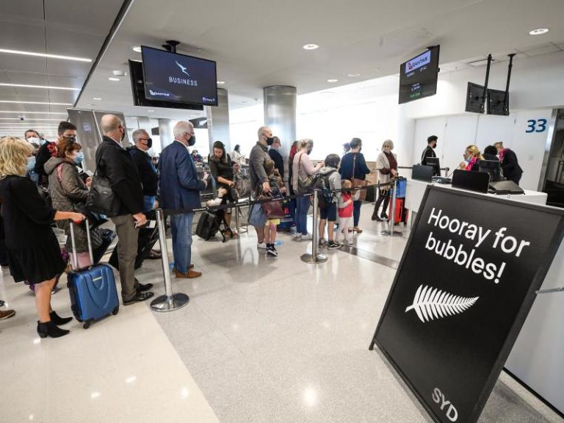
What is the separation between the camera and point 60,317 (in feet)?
8.12

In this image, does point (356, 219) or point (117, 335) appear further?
point (356, 219)

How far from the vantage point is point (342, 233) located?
5.14 meters

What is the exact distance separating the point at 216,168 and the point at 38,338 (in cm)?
295

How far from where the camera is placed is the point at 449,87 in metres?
8.01

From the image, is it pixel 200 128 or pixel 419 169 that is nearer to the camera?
pixel 419 169

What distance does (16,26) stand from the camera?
332 centimetres

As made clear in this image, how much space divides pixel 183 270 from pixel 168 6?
2911 mm

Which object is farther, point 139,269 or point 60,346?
point 139,269

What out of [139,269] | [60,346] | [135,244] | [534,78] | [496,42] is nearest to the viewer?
[60,346]

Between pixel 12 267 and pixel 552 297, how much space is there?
339 cm

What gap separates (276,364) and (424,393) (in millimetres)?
915

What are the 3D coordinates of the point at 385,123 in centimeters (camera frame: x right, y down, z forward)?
(332, -285, 966)

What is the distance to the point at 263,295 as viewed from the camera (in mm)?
3007

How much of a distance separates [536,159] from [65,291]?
9502mm

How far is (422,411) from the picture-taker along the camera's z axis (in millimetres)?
1693

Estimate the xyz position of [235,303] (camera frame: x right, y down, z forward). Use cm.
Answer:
(-48, 92, 285)

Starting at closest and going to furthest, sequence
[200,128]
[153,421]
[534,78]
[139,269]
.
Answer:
1. [153,421]
2. [139,269]
3. [534,78]
4. [200,128]

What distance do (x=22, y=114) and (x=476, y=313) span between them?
1519 cm

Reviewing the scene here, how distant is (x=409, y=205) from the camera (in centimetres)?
462

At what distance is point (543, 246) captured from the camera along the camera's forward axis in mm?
1252

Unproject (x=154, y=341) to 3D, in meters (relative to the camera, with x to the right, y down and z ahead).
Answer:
(-1.04, 1.05, 2.26)

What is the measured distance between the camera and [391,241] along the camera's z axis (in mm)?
4838
